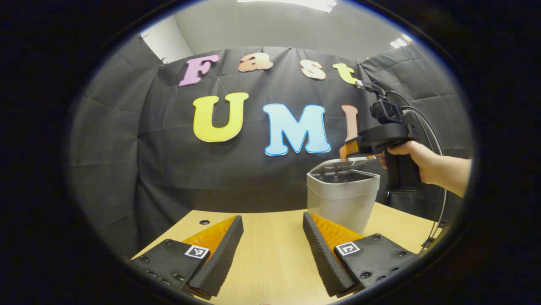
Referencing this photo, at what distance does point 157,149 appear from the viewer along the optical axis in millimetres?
698

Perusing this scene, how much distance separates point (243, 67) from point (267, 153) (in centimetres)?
78.6

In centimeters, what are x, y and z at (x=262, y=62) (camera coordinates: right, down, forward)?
(-6.2, -85.4, 83.3)

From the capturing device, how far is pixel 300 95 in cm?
83.3

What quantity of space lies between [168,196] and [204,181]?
34.5cm

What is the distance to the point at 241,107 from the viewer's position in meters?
0.762

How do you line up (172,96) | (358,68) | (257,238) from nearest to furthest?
(257,238), (172,96), (358,68)

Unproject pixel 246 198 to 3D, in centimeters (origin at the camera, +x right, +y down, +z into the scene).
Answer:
(-13.8, 27.8, 75.5)

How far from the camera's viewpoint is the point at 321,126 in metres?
0.802

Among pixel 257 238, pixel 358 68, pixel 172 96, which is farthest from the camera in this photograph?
pixel 358 68

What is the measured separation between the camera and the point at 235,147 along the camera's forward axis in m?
0.750

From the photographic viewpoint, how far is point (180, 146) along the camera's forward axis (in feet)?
2.351

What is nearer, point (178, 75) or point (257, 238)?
point (257, 238)

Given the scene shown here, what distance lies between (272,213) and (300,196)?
20.6 cm

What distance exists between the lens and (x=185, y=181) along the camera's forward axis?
722 mm

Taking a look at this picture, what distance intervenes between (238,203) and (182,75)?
3.909 ft

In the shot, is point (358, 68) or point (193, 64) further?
point (358, 68)

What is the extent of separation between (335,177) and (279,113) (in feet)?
1.709

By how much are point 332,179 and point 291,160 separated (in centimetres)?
29.9

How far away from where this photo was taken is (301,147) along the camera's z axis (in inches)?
30.76

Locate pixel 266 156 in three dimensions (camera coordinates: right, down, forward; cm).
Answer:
(-2.0, -0.2, 76.4)

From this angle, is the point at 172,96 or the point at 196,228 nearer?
the point at 196,228

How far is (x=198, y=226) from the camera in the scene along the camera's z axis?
53.0cm
